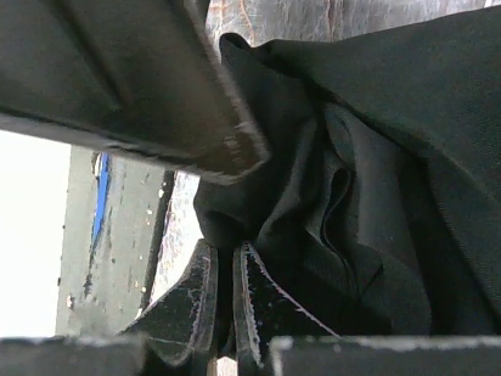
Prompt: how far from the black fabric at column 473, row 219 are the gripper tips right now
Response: Distance is 7.4 centimeters.

